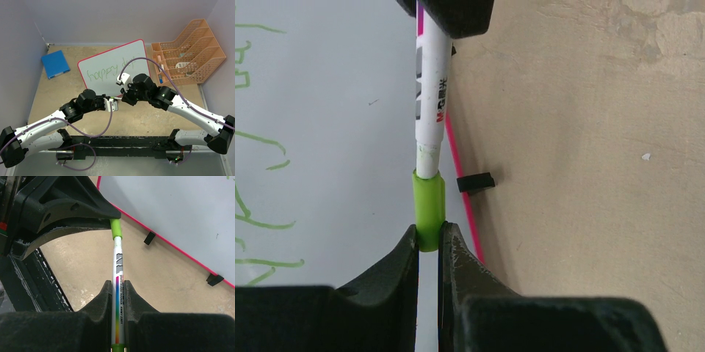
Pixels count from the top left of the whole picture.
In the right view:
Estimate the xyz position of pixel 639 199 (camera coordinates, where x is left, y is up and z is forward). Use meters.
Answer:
(-0.127, -0.017, 0.242)

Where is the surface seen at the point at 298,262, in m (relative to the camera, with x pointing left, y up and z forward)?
(0.123, -0.062, 0.218)

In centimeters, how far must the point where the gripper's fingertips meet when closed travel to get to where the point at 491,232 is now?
15.7

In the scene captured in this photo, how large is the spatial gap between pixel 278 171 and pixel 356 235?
7.8 centimetres

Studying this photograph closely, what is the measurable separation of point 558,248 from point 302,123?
0.236 meters

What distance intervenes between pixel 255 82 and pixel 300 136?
6.1 centimetres

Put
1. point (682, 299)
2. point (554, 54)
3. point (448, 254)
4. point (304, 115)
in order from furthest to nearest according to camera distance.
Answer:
point (554, 54) > point (304, 115) > point (682, 299) > point (448, 254)

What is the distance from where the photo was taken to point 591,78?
0.272m

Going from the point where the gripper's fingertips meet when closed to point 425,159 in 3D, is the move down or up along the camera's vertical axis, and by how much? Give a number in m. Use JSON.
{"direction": "up", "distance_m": 0.032}

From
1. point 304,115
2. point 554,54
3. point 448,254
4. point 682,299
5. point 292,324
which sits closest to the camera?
point 292,324

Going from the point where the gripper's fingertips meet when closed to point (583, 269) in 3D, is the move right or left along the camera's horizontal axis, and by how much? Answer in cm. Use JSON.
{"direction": "right", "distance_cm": 10.6}

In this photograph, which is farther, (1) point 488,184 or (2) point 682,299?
(1) point 488,184

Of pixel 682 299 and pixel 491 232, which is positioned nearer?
pixel 682 299

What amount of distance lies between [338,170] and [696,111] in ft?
0.893

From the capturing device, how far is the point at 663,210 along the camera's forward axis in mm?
234

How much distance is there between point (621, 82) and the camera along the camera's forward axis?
26.0 cm

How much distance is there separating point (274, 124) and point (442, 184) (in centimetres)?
19.4

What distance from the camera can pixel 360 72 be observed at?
29.0cm

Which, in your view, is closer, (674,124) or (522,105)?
(674,124)

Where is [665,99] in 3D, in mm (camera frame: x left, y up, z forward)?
(-146, 57, 243)

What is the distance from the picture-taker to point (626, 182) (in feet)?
0.814

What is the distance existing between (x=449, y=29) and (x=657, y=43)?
0.771 ft

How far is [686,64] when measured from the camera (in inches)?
9.42

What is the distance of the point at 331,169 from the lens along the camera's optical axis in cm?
24.9

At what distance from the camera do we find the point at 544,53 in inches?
11.64

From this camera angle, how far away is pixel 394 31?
321 mm

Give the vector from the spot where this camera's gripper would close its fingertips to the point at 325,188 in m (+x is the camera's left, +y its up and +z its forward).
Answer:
(0.099, 0.017, 0.095)
